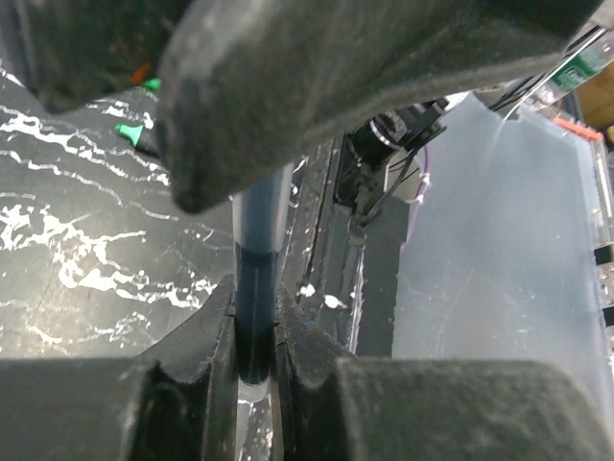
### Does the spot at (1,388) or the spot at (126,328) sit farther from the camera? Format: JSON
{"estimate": "spot at (126,328)"}

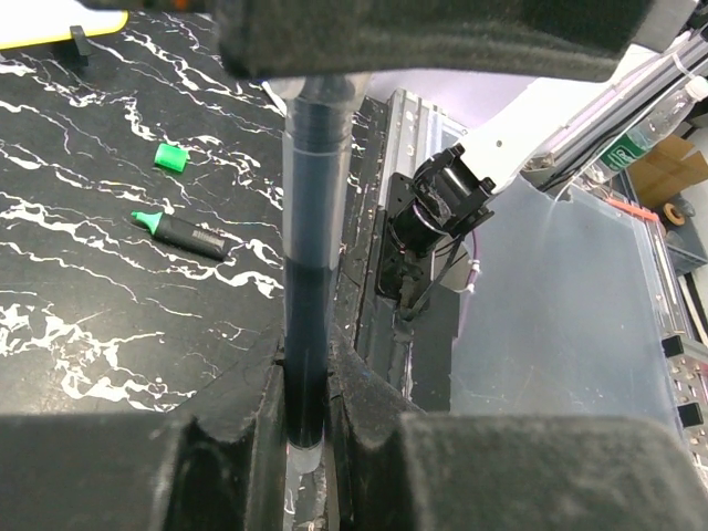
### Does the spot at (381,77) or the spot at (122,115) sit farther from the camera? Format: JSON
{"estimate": "spot at (381,77)"}

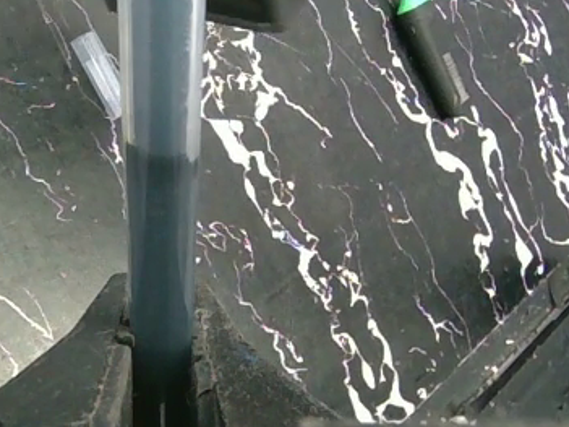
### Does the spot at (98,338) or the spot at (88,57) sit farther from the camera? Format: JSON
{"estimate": "spot at (88,57)"}

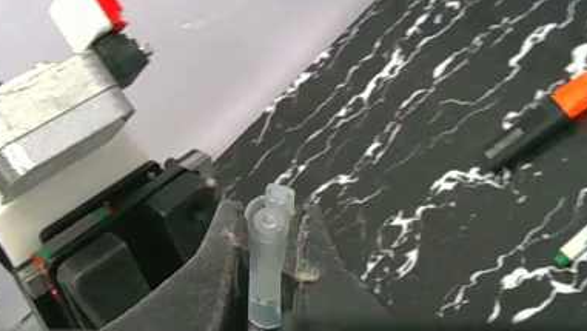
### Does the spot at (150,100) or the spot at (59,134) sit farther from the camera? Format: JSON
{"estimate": "spot at (150,100)"}

